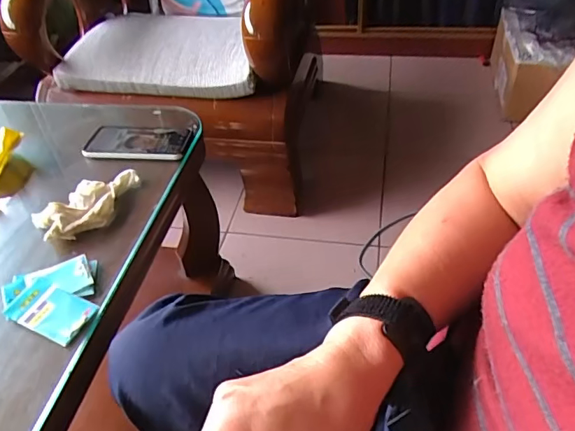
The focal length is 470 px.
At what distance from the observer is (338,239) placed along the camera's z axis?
122.0 centimetres

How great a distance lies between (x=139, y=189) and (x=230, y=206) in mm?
760

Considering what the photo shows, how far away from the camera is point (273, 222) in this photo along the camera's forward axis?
4.190 feet

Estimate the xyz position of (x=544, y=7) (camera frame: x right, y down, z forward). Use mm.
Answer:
(686, -555, 1256)

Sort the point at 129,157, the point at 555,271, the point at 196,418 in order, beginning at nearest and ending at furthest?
1. the point at 555,271
2. the point at 196,418
3. the point at 129,157

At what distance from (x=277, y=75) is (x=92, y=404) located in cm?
81.4

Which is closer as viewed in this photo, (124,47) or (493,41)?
(124,47)

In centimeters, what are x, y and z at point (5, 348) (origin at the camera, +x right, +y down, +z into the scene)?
(-29.9, 14.1, 50.0)

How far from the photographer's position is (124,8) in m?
1.502

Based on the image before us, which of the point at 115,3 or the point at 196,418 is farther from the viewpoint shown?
the point at 115,3

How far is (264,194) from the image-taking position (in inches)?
49.76

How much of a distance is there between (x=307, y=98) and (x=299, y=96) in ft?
0.091

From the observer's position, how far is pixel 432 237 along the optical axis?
34.1 centimetres

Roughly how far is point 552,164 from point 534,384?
158mm

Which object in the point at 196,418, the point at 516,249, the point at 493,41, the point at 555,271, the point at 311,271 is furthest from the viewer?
the point at 493,41

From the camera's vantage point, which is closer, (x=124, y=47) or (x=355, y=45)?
(x=124, y=47)

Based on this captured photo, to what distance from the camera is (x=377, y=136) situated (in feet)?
5.274

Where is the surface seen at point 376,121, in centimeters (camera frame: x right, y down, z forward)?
(31.6, -33.4, 166.9)

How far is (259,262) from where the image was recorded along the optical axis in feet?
3.878

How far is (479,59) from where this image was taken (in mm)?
1871

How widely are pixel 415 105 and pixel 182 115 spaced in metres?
1.117

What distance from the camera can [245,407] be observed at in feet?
0.818

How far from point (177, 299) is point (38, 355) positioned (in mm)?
160
